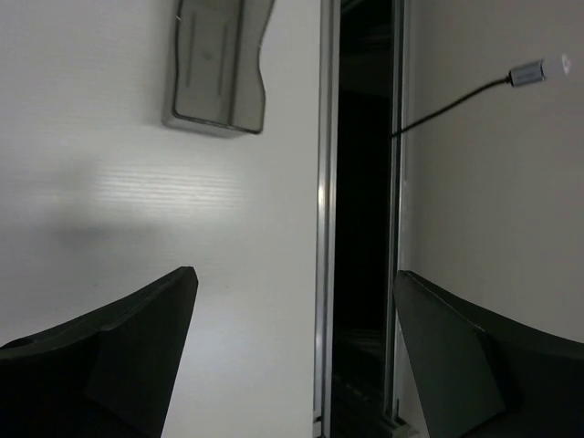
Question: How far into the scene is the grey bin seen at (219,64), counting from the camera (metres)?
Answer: Close to 0.341 m.

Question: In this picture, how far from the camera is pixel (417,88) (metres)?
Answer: 0.572 m from the camera.

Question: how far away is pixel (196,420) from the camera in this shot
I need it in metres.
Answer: About 0.380 m from the camera.

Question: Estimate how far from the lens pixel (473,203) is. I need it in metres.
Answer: It's about 0.498 m away.

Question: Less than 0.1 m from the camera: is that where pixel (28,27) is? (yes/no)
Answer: no

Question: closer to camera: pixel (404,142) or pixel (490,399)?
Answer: Pixel (490,399) is nearer the lens.

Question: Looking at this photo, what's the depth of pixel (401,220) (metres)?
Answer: The camera is 0.592 m from pixel (401,220).

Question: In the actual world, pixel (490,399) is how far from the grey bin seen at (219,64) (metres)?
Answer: It's about 0.347 m.

